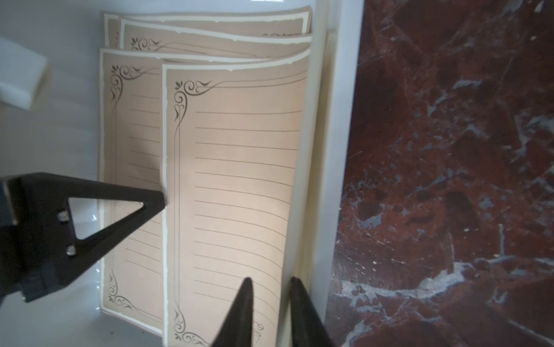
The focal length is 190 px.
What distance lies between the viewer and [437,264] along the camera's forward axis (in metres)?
0.140

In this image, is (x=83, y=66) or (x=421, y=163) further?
(x=83, y=66)

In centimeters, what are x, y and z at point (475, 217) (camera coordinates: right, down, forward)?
(13.9, 2.7, 13.1)

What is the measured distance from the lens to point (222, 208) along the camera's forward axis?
0.166 meters

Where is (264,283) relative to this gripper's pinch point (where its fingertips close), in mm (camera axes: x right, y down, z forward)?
(-6, 34, 68)

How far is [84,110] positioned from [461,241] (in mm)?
320

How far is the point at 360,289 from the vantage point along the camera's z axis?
155mm

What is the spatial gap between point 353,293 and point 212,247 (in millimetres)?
123

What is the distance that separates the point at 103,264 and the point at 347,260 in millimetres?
250

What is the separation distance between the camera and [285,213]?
0.494ft

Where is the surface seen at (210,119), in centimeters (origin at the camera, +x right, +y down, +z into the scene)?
(-5.0, -4.2, 16.0)

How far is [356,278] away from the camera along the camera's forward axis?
15.5 centimetres

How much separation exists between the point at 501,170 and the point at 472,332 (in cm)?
10.8

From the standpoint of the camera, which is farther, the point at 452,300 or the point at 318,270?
the point at 452,300

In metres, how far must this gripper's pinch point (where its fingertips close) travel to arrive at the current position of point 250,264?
0.075

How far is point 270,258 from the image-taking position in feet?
0.521

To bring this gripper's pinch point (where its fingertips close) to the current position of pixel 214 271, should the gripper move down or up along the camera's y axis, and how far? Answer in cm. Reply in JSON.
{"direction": "down", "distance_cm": 3.1}

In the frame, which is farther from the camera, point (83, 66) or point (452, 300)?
point (83, 66)

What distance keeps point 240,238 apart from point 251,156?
0.065 metres

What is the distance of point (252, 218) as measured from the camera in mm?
159

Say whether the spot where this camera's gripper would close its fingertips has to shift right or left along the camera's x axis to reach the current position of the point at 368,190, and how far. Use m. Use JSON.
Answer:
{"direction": "right", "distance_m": 0.073}

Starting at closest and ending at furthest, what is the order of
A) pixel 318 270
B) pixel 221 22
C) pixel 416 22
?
pixel 318 270, pixel 416 22, pixel 221 22

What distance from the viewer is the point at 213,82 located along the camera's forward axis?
156mm

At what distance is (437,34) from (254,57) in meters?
0.122

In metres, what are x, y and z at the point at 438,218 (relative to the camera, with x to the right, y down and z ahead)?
(0.118, 0.029, 0.137)

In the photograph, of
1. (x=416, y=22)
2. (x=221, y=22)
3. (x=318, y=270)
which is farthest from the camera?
(x=221, y=22)

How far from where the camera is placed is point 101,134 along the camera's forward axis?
18.9 centimetres
